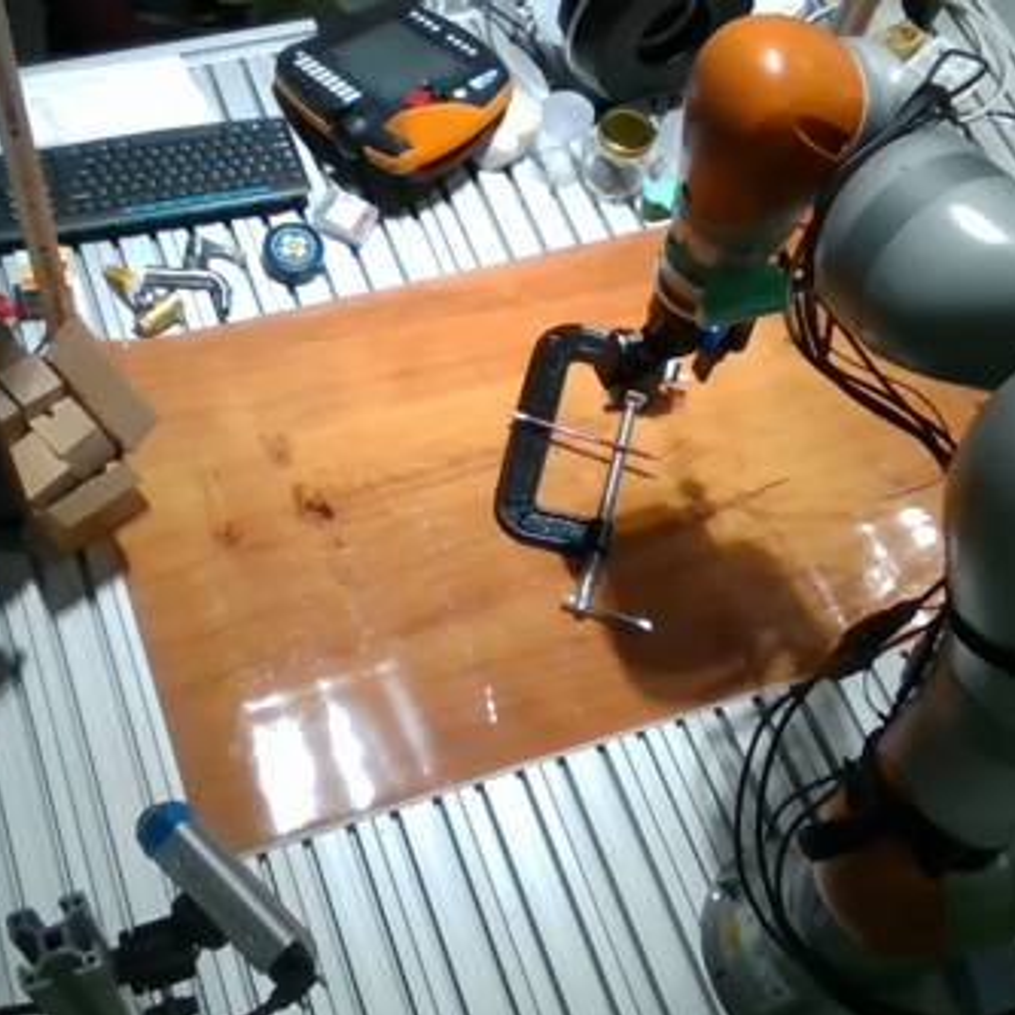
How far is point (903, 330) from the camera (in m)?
0.84
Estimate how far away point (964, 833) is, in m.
0.89
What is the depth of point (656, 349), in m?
1.25
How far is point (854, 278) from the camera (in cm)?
86.2
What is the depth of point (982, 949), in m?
0.95
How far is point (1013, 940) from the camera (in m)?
0.95
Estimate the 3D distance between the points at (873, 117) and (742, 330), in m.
0.31
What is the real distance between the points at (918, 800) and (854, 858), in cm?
6.8
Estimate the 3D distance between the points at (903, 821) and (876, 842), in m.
0.03
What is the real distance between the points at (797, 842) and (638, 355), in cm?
47.4
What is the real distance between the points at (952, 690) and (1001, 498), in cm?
19.6
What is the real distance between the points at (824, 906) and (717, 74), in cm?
58.6
